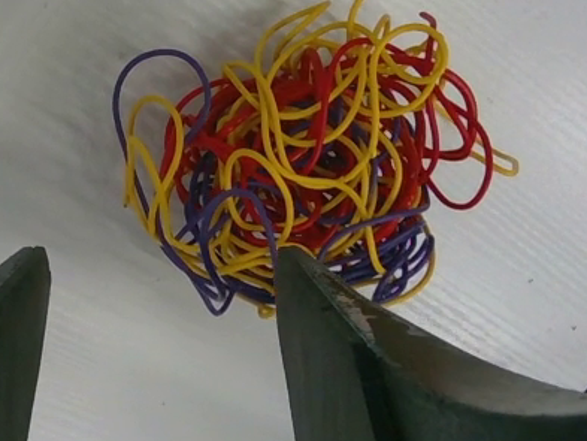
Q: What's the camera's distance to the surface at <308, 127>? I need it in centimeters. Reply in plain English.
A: The distance from the camera to the surface at <308, 127> is 18.5 centimeters.
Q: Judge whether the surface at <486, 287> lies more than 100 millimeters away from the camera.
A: yes
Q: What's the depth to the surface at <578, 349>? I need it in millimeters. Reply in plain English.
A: Measured from the camera, the surface at <578, 349> is 325 millimeters away.
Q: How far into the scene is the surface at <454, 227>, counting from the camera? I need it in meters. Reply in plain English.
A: The camera sees the surface at <454, 227> at a depth of 0.272 meters.
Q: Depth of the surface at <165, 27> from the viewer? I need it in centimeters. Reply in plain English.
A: Relative to the camera, the surface at <165, 27> sits at a depth of 19.9 centimeters.
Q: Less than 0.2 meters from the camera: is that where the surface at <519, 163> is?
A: no
